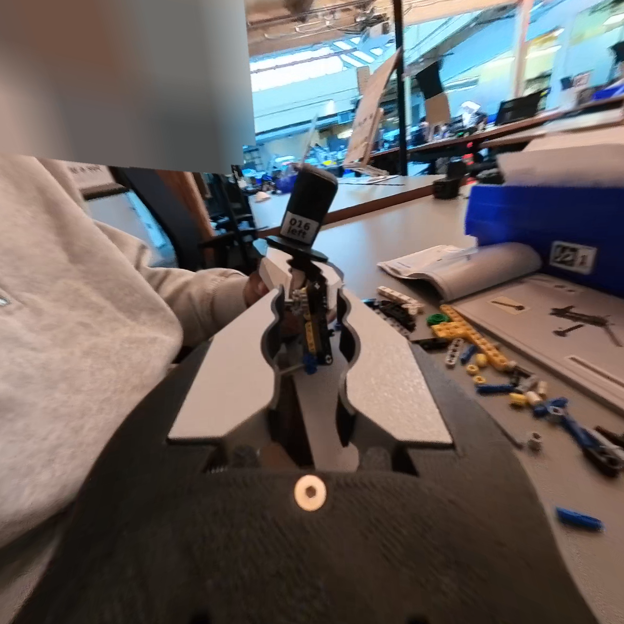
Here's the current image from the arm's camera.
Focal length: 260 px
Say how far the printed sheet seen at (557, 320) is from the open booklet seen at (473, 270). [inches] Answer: 3.8 inches
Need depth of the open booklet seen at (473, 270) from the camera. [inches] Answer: 12.3 inches
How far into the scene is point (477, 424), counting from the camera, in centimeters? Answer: 6.6 centimeters
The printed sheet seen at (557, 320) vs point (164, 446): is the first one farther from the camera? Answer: yes
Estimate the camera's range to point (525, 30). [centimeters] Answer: 462.7 centimeters
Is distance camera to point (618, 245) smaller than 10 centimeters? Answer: no
